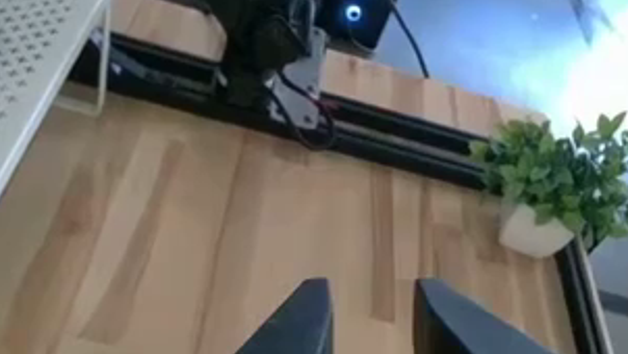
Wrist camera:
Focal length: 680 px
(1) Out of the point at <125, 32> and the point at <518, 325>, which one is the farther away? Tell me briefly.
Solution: The point at <125, 32>, it's more distant.
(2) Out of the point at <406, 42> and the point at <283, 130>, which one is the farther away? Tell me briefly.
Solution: The point at <406, 42>, it's more distant.
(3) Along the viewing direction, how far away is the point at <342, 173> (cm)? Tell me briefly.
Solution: 71.4 centimetres or so.
